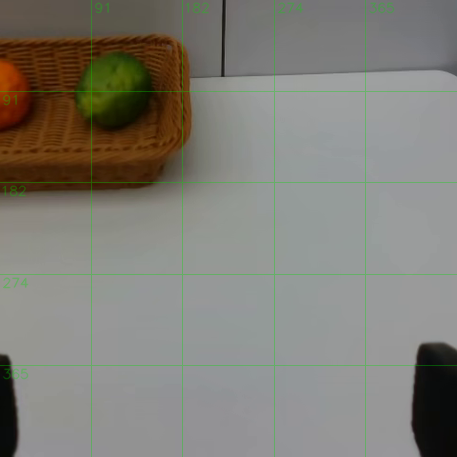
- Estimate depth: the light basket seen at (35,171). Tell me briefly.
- The range from the camera to the light basket seen at (35,171) is 515mm.
